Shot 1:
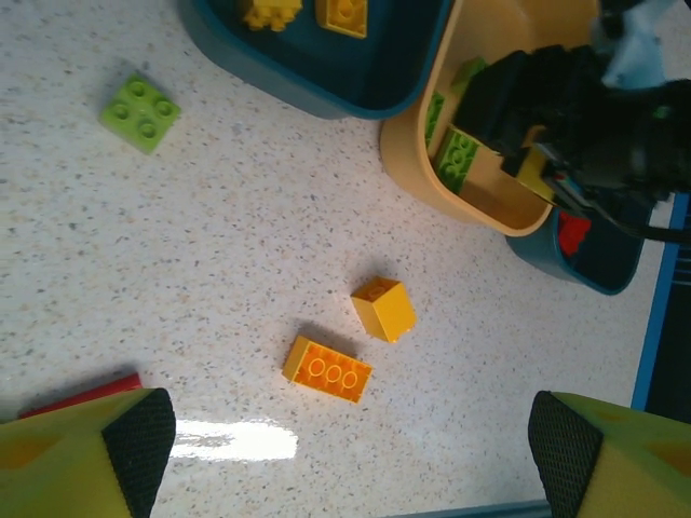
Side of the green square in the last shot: left.
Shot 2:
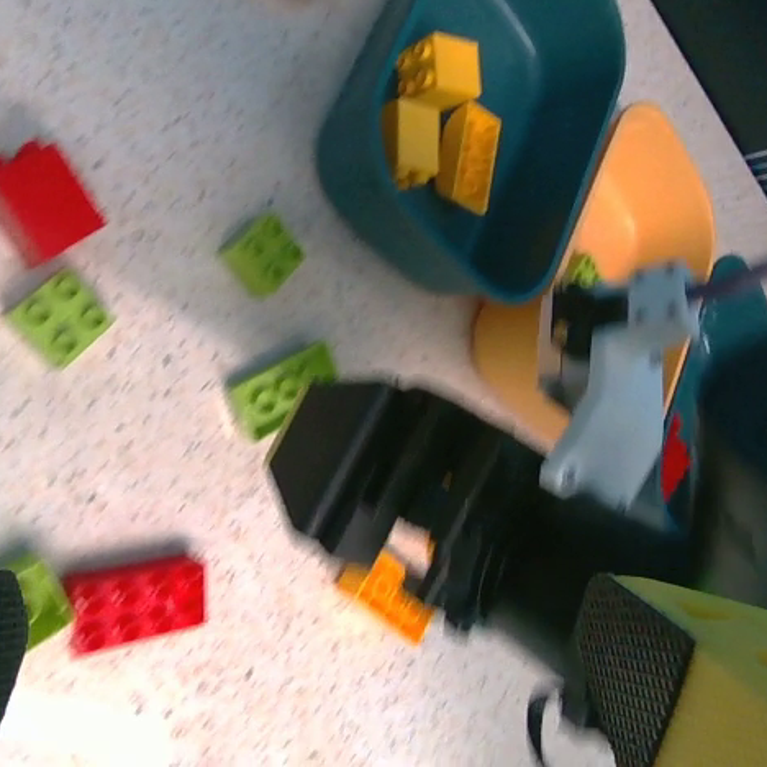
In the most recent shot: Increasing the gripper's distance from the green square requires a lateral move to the right.
